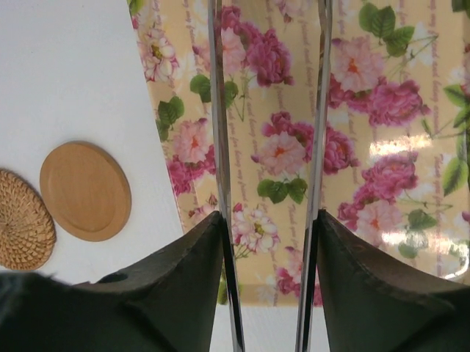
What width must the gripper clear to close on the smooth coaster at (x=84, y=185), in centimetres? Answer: around 8.9 cm
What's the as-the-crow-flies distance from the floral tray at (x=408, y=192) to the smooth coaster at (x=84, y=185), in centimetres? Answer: around 26.0 cm
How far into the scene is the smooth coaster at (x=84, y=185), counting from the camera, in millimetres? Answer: around 271 mm
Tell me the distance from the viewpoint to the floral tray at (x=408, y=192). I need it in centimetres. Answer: around 21.2 cm
